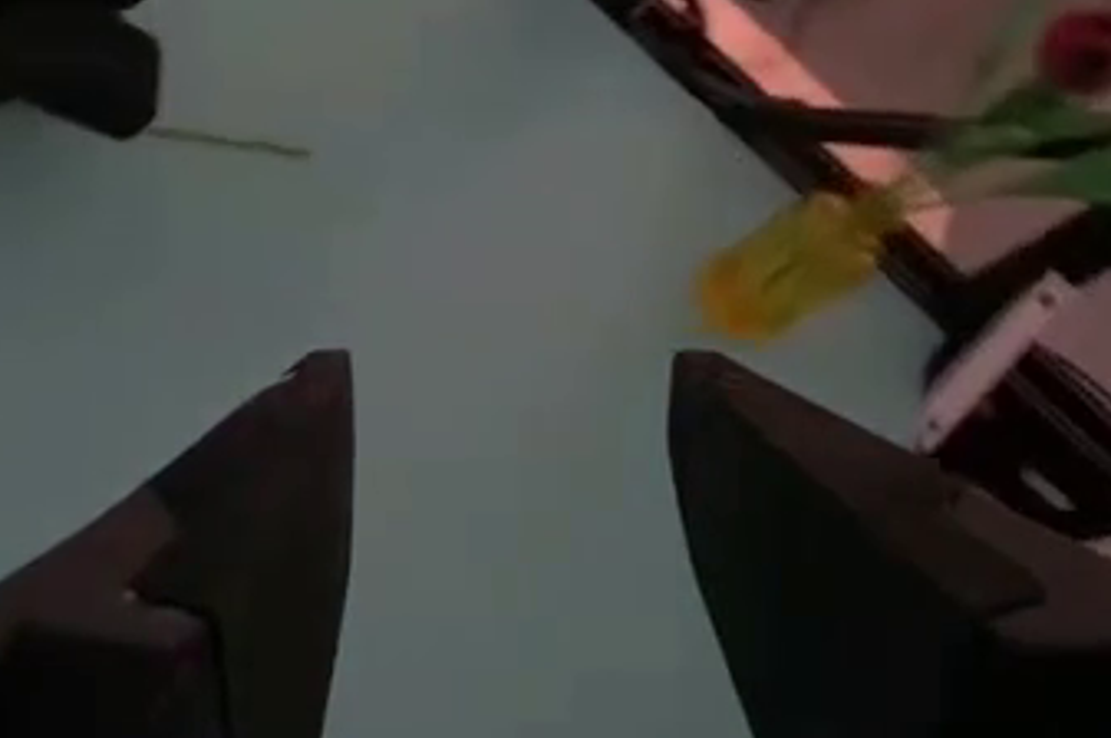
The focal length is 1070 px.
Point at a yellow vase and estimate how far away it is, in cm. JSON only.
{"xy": [802, 258], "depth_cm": 66.1}
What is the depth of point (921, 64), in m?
3.211
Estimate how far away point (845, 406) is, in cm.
71.4
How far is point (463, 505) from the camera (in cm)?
52.7
